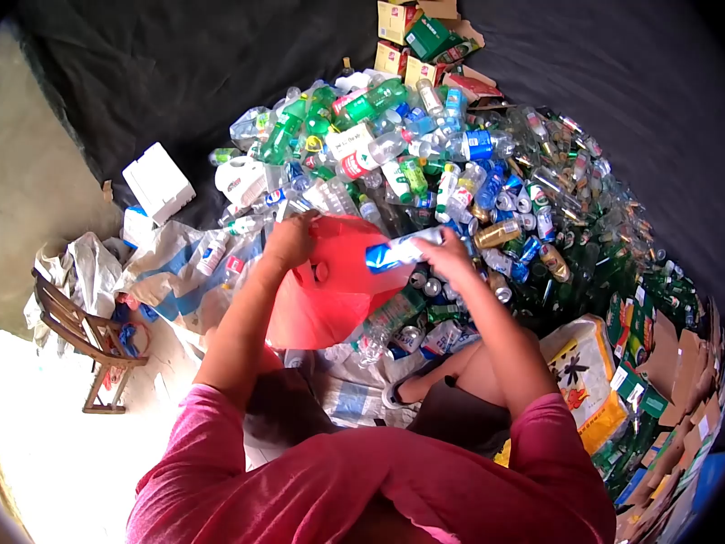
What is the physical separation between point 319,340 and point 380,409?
0.360 meters

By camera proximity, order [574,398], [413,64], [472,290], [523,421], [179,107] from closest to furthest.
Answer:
[523,421]
[472,290]
[574,398]
[179,107]
[413,64]

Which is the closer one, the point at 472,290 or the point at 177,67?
the point at 472,290

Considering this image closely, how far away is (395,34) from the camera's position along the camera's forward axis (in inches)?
45.21

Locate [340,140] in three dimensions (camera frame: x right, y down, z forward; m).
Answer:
(-0.076, -0.460, 0.900)

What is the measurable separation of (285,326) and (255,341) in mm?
414

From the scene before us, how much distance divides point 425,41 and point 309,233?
1317 millimetres

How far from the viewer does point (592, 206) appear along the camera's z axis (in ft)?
2.787

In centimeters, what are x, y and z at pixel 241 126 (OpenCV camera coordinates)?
(-62.2, -74.6, 120.3)

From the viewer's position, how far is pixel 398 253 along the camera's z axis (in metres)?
0.558

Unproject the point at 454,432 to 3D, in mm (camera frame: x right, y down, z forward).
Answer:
(188, 326, 474)

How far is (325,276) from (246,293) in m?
0.492

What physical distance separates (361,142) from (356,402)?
86.9 cm

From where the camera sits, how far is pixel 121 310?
91.2cm

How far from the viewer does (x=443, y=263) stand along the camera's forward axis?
1.608ft

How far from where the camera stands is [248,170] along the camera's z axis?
3.288ft

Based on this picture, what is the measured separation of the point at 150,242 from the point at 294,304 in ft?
2.691

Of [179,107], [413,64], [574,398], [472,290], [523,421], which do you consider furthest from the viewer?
[413,64]

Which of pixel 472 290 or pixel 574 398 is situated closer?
pixel 472 290

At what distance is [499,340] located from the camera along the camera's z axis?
1.338 feet

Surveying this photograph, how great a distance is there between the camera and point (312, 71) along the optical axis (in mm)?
1208

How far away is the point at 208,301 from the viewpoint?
3.101 ft

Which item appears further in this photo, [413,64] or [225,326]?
[413,64]
